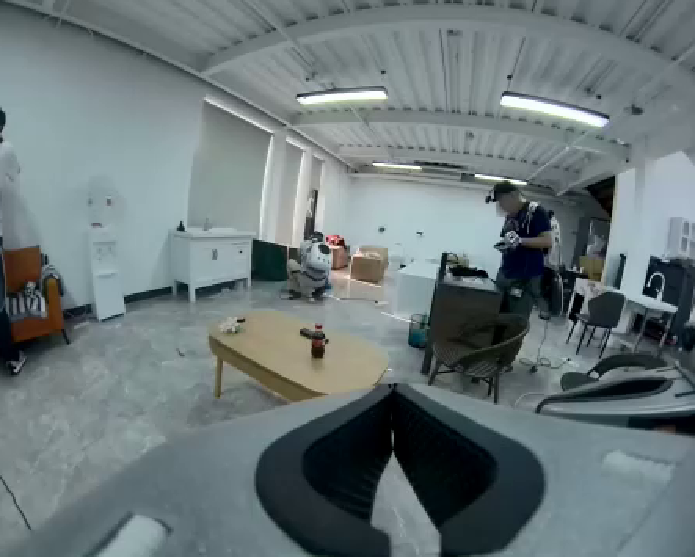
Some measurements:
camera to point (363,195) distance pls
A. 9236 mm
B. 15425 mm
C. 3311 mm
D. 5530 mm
D. 5530 mm
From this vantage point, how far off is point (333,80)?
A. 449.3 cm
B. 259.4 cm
B. 259.4 cm
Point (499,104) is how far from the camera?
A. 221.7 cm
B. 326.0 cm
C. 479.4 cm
A. 221.7 cm
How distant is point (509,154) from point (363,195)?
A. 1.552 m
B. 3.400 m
B. 3.400 m
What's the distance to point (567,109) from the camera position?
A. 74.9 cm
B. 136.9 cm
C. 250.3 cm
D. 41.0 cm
B. 136.9 cm
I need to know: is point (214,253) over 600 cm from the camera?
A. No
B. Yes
A. No
